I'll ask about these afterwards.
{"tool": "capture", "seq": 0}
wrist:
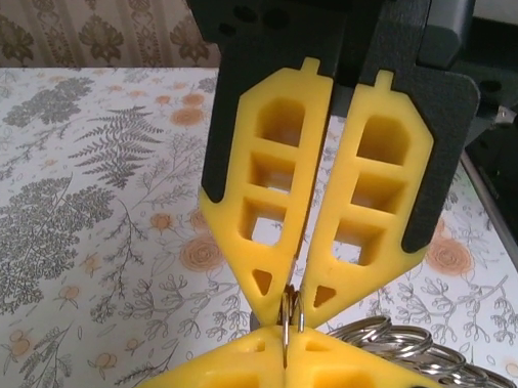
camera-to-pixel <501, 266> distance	313 mm
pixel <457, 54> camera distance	83 mm
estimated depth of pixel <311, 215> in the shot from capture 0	369 mm
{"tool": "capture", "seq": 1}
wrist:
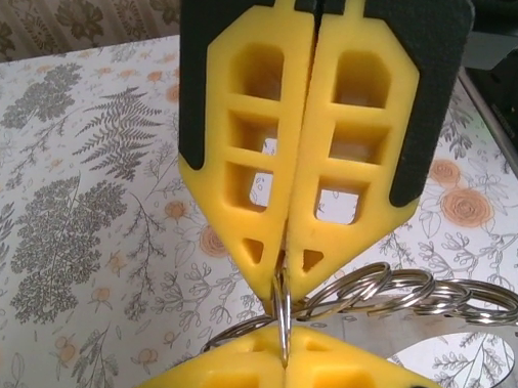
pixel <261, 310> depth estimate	290 mm
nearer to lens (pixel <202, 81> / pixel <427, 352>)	Pixel <202, 81>
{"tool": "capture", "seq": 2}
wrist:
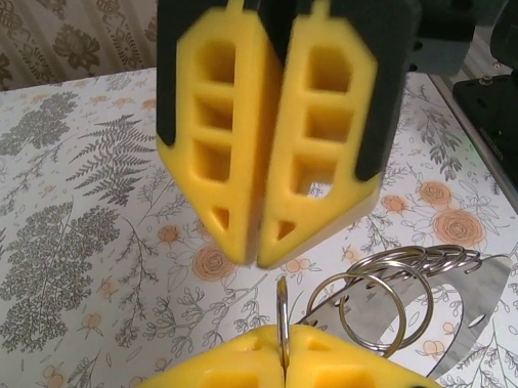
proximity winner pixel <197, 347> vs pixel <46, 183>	Pixel <197, 347>
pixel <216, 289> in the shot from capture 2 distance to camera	317 mm
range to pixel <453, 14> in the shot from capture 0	82 mm
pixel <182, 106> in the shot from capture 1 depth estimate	85 mm
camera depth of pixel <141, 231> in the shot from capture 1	355 mm
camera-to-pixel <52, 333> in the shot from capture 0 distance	285 mm
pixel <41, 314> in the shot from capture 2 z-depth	326 mm
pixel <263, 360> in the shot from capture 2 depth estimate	74 mm
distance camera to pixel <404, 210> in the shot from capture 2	340 mm
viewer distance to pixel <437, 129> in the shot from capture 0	84 mm
